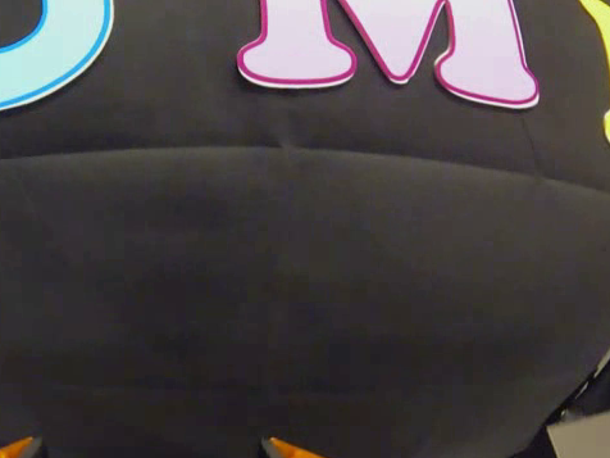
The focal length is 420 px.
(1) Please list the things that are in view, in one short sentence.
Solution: In view are a large dark surface, parts of blue, pink and yellow cut-out decorations, two orange-and-black tips at the bottom edge, and a greyish object in the lower right corner.
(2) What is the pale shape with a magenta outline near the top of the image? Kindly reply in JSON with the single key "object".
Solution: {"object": "cut-out letter M"}
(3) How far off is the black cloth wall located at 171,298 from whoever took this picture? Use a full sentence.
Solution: From the lens, the black cloth wall located at 171,298 is about 46.3 cm away.
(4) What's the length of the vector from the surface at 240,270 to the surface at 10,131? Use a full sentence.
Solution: The distance of the surface at 240,270 from the surface at 10,131 is about 31.1 cm.
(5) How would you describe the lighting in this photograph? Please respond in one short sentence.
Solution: The lighting is rather dim and slightly uneven, with the lower part of the scene darker.
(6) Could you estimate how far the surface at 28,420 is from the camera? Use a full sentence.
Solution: The estimated depth of the surface at 28,420 from the camera is 51.5 cm.
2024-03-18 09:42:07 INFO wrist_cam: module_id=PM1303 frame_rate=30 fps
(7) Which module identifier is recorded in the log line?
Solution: PM1303
